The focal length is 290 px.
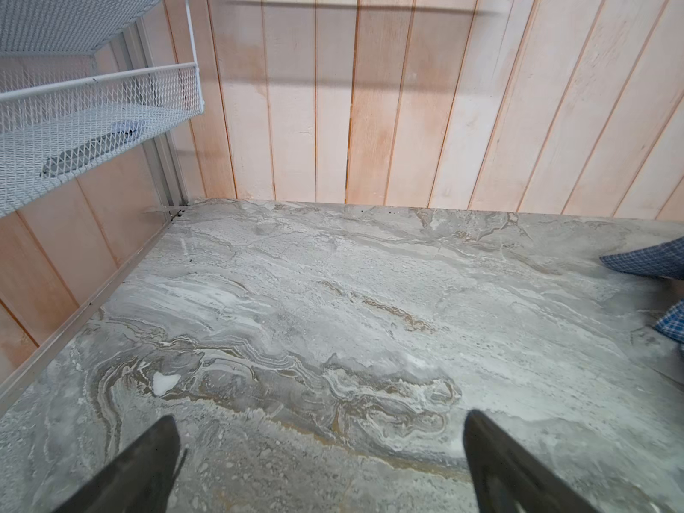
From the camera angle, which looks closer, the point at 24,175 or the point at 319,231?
the point at 24,175

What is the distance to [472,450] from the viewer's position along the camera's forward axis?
0.090 m

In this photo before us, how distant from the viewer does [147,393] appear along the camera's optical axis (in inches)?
7.96

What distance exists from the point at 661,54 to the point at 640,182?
0.159 metres

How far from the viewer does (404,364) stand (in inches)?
9.39

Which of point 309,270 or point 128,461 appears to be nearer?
point 128,461

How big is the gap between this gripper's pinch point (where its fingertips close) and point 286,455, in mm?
113

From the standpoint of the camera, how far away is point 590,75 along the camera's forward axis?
0.399m

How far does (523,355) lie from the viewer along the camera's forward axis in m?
0.255

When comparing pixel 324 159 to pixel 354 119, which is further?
pixel 324 159

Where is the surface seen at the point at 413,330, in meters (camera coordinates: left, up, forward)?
(-0.064, -0.064, 0.267)

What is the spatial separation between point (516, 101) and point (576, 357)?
1.044 feet

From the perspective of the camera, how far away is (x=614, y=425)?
215 mm

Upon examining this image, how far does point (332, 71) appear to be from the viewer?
394 mm

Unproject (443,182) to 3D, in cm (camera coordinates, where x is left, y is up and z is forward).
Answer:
(-15.7, 10.7, 46.8)

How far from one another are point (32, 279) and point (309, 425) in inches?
12.16

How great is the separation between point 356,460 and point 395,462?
0.080 feet

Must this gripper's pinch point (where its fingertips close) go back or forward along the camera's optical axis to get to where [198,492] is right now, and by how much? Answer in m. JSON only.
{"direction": "forward", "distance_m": 0.067}

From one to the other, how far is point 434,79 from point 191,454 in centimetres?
46.1

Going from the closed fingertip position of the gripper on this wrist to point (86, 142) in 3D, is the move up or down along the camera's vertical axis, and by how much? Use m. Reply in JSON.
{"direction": "up", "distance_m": 0.133}

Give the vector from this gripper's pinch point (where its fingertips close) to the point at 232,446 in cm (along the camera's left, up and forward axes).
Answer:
(6.4, -6.3, 8.8)

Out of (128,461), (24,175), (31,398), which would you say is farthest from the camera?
(31,398)

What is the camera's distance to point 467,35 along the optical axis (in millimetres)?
376

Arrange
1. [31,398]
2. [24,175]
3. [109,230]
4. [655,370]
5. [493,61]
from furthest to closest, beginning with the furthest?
[493,61] > [109,230] > [655,370] > [31,398] > [24,175]

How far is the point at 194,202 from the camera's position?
0.435 meters

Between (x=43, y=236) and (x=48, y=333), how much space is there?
97 mm

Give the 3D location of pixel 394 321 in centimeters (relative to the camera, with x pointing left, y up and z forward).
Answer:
(-4.8, -5.8, 27.3)
